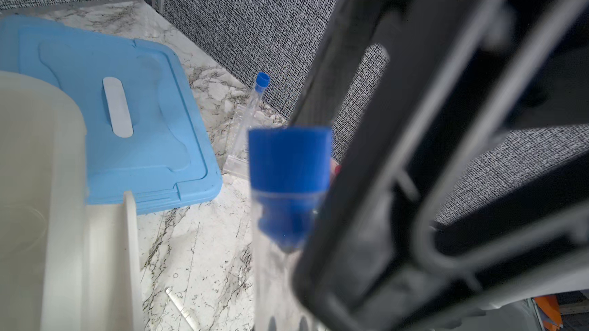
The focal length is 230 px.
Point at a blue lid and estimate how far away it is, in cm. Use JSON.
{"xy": [161, 164], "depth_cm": 32.7}
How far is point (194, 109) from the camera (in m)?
0.405
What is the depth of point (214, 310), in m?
0.283
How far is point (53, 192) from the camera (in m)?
0.119
